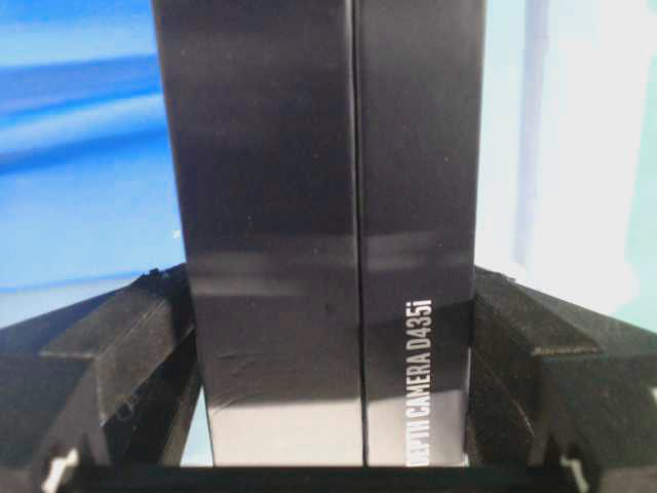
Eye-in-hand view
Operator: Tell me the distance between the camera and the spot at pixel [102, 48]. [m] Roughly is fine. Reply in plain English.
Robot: The distance from the camera to the spot at pixel [102, 48] is 0.28 m.
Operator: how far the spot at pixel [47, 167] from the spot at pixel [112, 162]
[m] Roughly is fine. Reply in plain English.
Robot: A string stretched from the spot at pixel [47, 167] to the spot at pixel [112, 162] would measure 0.03 m.
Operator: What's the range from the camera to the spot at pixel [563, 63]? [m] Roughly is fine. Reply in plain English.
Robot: The spot at pixel [563, 63] lies at roughly 0.32 m from the camera.
